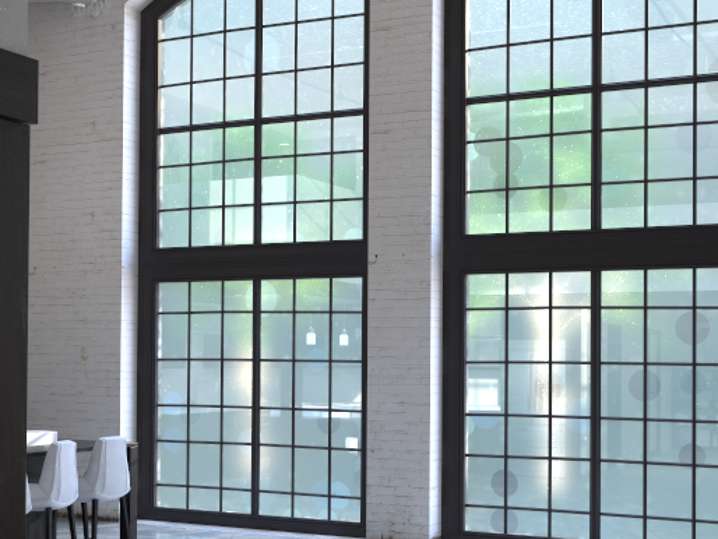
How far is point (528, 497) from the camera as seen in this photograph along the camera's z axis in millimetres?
9793

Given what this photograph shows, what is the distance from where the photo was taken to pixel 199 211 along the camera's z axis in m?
11.3

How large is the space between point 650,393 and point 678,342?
0.43m

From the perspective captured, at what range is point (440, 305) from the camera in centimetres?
1011

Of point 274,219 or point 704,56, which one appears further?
point 274,219

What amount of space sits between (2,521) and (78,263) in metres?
8.10

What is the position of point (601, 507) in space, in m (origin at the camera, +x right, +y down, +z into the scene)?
(1.86, 1.83, 9.55)

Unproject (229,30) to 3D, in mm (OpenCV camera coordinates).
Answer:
(-1171, -2156, 11259)

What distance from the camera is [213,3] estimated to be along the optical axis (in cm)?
1136

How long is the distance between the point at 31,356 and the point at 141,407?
1.22 m

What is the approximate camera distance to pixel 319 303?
35.1 ft

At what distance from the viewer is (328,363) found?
1061cm

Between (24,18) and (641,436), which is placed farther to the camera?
(641,436)

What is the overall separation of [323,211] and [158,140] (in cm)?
186

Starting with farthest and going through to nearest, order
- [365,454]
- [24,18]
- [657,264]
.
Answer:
[365,454] → [657,264] → [24,18]

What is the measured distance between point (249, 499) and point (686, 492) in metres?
3.77

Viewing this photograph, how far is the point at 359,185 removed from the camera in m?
10.6

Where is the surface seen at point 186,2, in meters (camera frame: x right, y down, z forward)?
(-1.59, -2.46, 11.49)

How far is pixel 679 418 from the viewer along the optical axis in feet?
30.7

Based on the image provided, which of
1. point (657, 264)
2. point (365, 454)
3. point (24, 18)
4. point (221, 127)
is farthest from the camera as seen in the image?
point (221, 127)

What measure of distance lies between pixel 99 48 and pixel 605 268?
16.7 ft

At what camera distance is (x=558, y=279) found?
32.2ft

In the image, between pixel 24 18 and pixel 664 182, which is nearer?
pixel 24 18
